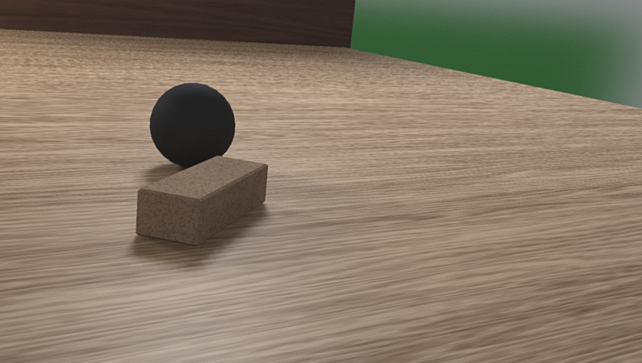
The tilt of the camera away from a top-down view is 76 deg.
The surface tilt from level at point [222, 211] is 90 deg.
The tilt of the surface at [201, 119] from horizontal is 73 deg.
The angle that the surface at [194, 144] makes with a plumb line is 14 deg.
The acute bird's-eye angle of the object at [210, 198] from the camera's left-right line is 74 deg.
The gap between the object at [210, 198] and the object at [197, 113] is 2.9 cm.
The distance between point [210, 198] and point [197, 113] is 9.3 cm.
